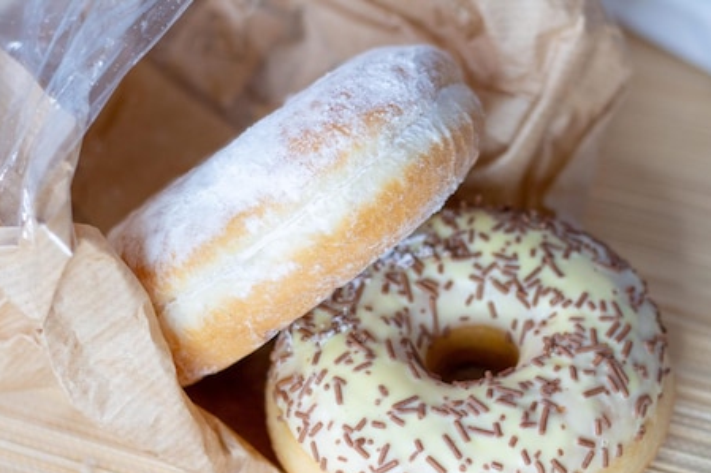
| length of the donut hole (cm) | 2.2 |
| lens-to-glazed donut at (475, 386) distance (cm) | 34.5 |
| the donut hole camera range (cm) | 38.0 |
